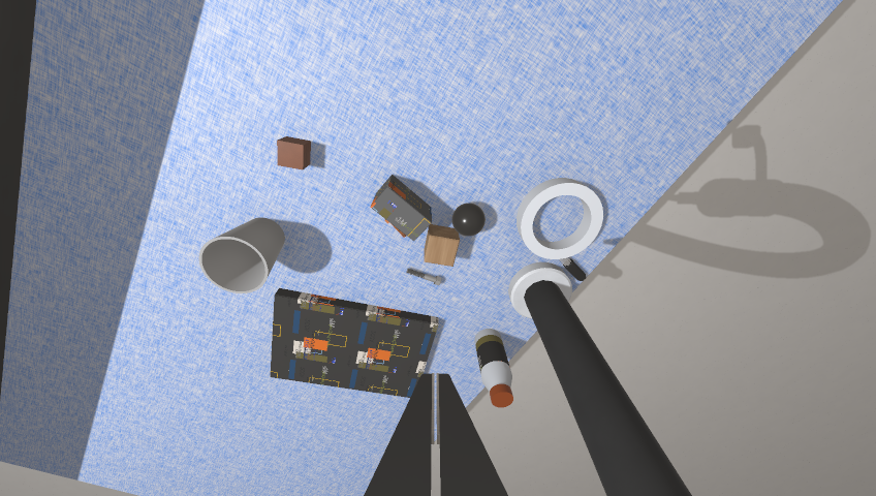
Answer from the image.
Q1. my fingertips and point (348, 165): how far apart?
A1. 32.3 centimeters

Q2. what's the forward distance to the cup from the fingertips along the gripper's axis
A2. 27.5 centimeters

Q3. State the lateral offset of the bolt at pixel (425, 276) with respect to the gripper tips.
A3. Left by 1.4 centimeters

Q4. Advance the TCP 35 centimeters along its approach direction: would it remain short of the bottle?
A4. Nope

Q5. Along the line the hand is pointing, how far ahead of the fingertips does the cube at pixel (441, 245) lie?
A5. 27.3 centimeters

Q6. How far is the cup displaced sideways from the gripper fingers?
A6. Left by 25.0 centimeters

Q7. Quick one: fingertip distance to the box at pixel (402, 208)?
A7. 25.1 centimeters

